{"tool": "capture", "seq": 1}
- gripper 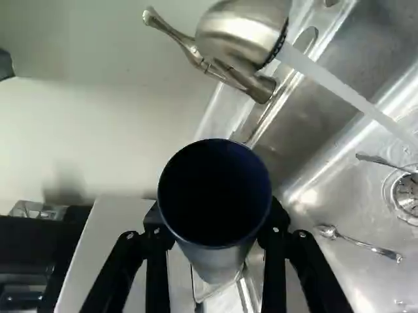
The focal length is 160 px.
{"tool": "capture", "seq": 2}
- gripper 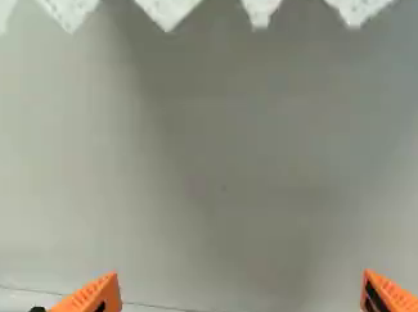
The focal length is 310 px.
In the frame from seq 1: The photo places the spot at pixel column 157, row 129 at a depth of 469 mm.
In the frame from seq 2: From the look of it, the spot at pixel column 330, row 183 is 283 mm from the camera.
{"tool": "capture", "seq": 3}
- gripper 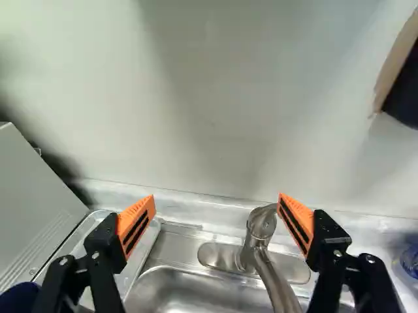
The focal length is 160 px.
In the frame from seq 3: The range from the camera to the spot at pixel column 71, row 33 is 232 mm.
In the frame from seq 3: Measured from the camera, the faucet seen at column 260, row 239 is 264 mm away.
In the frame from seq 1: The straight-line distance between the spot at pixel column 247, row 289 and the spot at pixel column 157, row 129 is 448 mm.
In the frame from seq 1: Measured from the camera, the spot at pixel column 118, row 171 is 539 mm away.
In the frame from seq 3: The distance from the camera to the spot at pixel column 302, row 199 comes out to 366 mm.
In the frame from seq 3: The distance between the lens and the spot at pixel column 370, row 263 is 95 mm.
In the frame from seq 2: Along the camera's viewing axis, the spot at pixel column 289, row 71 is 255 mm out.
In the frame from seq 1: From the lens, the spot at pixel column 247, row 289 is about 294 mm away.
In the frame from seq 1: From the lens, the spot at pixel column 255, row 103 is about 384 mm away.
